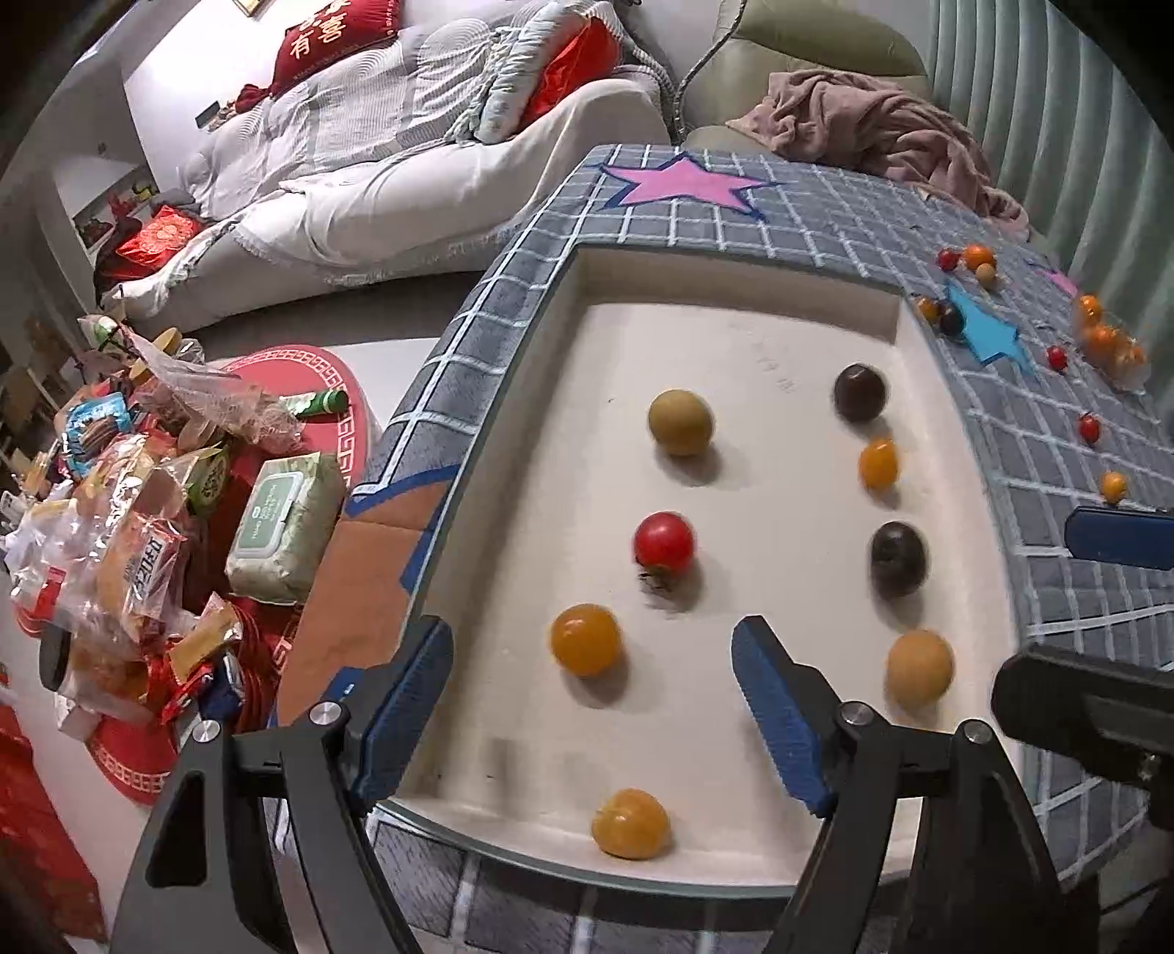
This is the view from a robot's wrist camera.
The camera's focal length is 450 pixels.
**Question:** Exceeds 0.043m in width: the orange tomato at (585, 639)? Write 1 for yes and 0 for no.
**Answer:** 0

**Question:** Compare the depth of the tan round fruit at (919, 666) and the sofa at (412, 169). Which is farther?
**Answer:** the sofa

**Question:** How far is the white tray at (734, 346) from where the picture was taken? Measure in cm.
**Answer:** 22.5cm

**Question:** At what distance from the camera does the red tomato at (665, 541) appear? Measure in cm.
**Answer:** 14.6cm

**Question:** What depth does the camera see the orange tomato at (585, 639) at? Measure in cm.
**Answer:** 13.2cm

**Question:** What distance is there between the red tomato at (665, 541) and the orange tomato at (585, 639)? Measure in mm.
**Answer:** 41mm

